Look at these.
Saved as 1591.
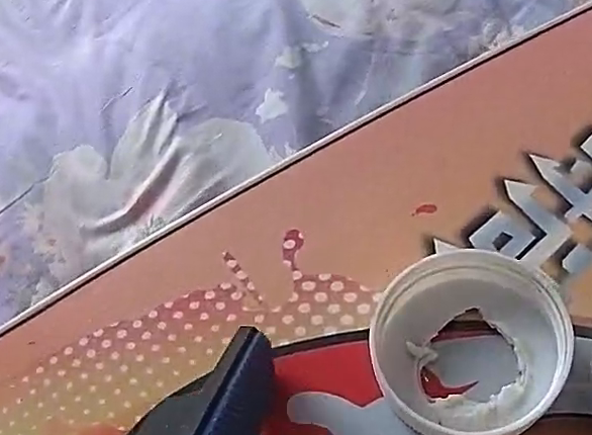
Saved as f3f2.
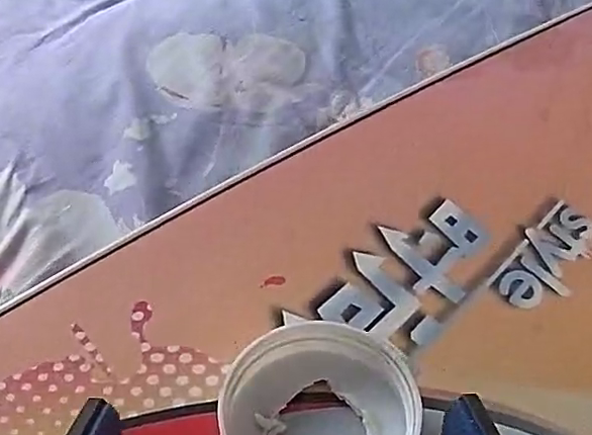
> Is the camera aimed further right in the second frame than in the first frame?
yes
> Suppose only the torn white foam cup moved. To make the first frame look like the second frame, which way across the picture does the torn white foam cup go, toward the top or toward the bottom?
toward the bottom
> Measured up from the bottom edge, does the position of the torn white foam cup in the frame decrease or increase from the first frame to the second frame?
decrease
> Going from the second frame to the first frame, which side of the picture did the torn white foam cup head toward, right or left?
right
